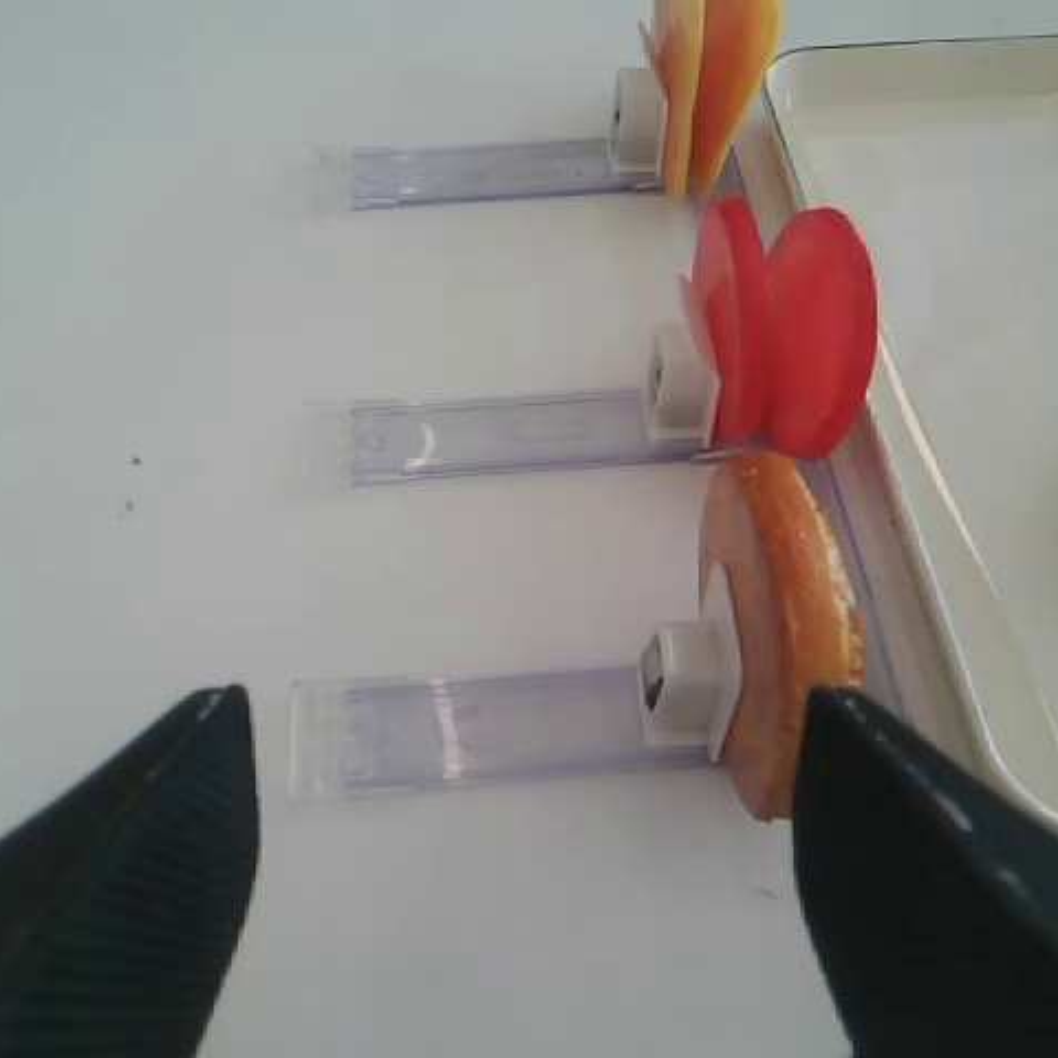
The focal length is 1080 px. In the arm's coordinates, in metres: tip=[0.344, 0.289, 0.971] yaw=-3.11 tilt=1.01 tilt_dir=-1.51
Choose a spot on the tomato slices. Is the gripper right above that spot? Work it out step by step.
Tomato slices: at (790, 327)
Going straight down, the gripper lands at: (555, 1043)
Offset right in the image: about 0.084 m
Offset up in the image: about 0.199 m
Image right, in the arm's axes = (cos(yaw), sin(yaw)) = (cos(-3.11), sin(-3.11)) = (-1.000, -0.032)
Image up, in the arm's axes = (-sin(yaw), cos(yaw)) = (0.032, -1.000)
Move = offset right * image right + offset up * image up = 0.084 * (-1.000, -0.032) + 0.199 * (0.032, -1.000) = (-0.078, -0.202) m
New position = tip + move = (0.344, 0.289) + (-0.078, -0.202) = (0.266, 0.087) m
Length of the move = sqrt((-0.078)^2 + (-0.202)^2) = 0.217 m
Lined up (within 0.02 m)? 0.217 >= 0.02, so no
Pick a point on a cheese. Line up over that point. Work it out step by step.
Cheese: at (710, 69)
Going straight down, the gripper lands at: (555, 1043)
Offset right in the image: about 0.072 m
Offset up in the image: about 0.324 m
Image right, in the arm's axes = (cos(yaw), sin(yaw)) = (cos(-3.11), sin(-3.11)) = (-1.000, -0.032)
Image up, in the arm's axes = (-sin(yaw), cos(yaw)) = (0.032, -1.000)
Move = offset right * image right + offset up * image up = 0.072 * (-1.000, -0.032) + 0.324 * (0.032, -1.000) = (-0.062, -0.326) m
New position = tip + move = (0.344, 0.289) + (-0.062, -0.326) = (0.282, -0.037) m
Length of the move = sqrt((-0.062)^2 + (-0.326)^2) = 0.332 m
Lined up before the move (within 0.02 m)? 0.332 >= 0.02, so no
